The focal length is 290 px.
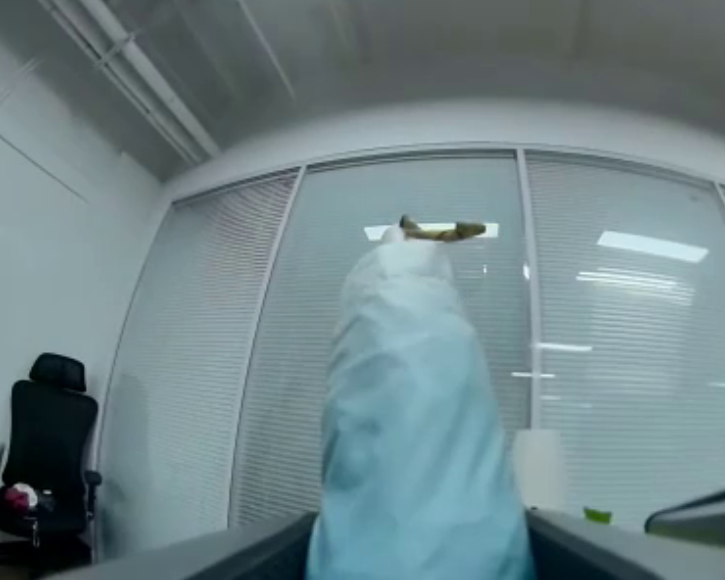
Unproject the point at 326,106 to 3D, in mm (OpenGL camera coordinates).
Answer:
(-261, 1229, -1944)

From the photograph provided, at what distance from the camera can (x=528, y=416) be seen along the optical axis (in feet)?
2.499

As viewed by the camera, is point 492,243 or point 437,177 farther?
point 437,177

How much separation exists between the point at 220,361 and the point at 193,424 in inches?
11.85

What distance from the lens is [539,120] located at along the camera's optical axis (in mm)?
1373

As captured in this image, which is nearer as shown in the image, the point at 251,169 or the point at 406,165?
the point at 406,165

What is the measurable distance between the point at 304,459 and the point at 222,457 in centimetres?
38.0

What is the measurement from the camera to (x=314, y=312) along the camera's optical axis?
1187 millimetres

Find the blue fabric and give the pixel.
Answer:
(414, 555)

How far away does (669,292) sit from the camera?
0.788 meters

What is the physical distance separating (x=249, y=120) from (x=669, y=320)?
278.5cm

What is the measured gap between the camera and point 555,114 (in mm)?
1373

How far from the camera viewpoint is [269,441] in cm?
98.8

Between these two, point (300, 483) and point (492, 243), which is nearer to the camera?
point (300, 483)

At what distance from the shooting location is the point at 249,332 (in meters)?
1.243

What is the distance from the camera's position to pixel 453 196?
126.6 centimetres

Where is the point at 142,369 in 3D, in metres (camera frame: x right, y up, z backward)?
(-1.195, -0.357, -1.401)

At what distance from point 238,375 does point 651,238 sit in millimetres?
1812
